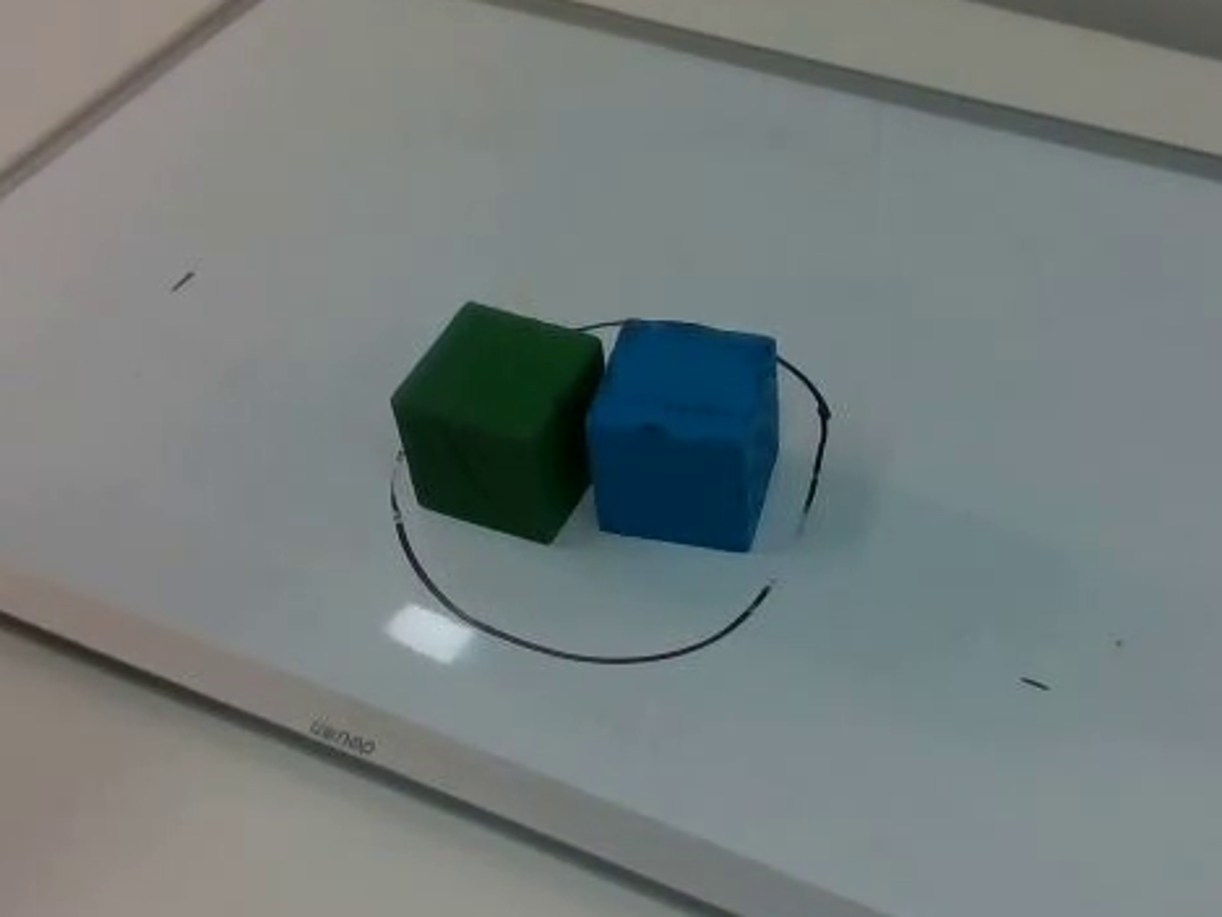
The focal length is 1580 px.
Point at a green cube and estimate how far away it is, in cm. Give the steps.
Pixel: (493, 405)
Opposite edges: (469, 520), (523, 319)
Size in the image = √((523 − 469)² + (520 − 319)²) = 208 px
Real size ≈ 6.7 cm
Distance = focal length × real size / size in the image = 1580 × 6.7 / 208 = 50.9 cm
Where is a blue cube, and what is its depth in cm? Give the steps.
Pixel: (683, 418)
Opposite edges: (666, 541), (699, 327)
Size in the image = √((699 − 666)² + (541 − 327)²) = 217 px
Real size ≈ 6.8 cm
Distance = focal length × real size / size in the image = 1580 × 6.8 / 217 = 49.5 cm
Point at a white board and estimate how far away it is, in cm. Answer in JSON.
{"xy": [1165, 423], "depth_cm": 54.4}
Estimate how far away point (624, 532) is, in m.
0.512
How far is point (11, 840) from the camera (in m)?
0.448
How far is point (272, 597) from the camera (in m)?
0.503
